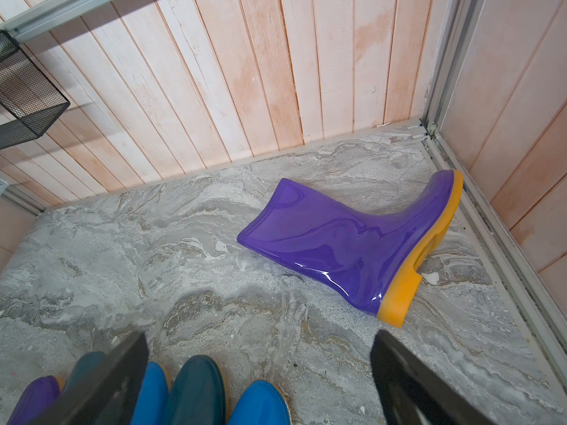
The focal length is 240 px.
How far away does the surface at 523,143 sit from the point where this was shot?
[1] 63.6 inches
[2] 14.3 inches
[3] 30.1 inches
2
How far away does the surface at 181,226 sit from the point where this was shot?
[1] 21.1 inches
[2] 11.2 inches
1
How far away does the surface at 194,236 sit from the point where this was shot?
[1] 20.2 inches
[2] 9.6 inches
1
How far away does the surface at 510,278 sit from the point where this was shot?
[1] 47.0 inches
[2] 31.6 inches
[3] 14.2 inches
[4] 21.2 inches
3
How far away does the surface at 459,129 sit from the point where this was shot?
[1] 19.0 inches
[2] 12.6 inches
1
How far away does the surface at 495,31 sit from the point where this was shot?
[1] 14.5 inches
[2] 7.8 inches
1
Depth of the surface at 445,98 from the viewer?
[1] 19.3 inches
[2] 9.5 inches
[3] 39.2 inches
1
